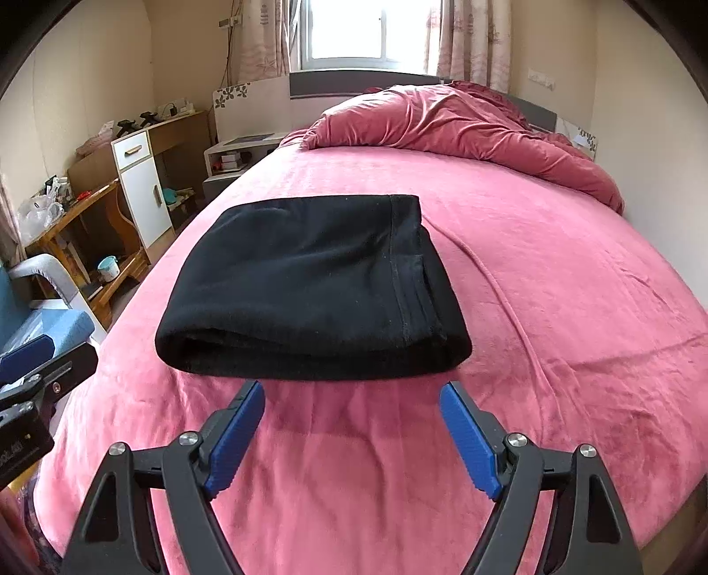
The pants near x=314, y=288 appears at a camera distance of 9.5 in.
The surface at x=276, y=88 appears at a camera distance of 49.5 in.
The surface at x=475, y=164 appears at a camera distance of 33.3 in.
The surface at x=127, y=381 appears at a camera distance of 8.9 in.
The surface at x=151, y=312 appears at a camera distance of 12.1 in.
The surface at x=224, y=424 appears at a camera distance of 3.0 in.
